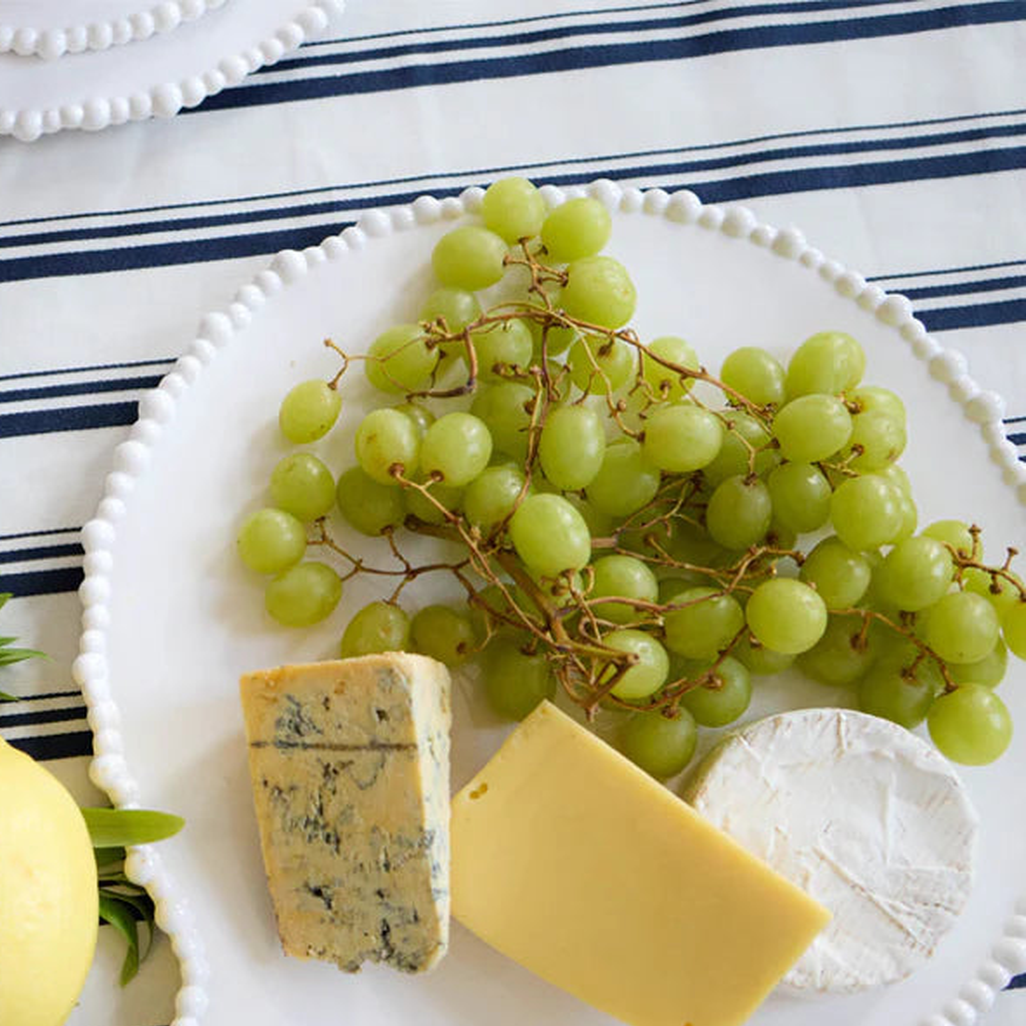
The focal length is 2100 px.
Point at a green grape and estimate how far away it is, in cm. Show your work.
Pixel: (971, 725)
Edge pixels: (931, 707), (1011, 742)
Size in pixels = √((1011 - 931)² + (742 - 707)²) = 87 px
Real size ≈ 2.2 cm
Distance from the camera = focal length × real size / size in pixels = 2100 × 2.2 / 87 = 53.1 cm
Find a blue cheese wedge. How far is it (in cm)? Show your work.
Pixel: (356, 806)
Edge pixels: (342, 661), (373, 962)
Size in pixels = √((373 - 342)² + (962 - 661)²) = 303 px
Real size ≈ 7.6 cm
Distance from the camera = focal length × real size / size in pixels = 2100 × 7.6 / 303 = 52.7 cm
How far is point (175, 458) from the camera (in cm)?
56.8
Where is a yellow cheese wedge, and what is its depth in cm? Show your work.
Pixel: (617, 886)
Edge pixels: (468, 785), (770, 987)
Size in pixels = √((770 - 468)² + (987 - 785)²) = 363 px
Real size ≈ 9.2 cm
Distance from the camera = focal length × real size / size in pixels = 2100 × 9.2 / 363 = 53.2 cm
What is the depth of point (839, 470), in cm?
54.1
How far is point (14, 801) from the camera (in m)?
0.504
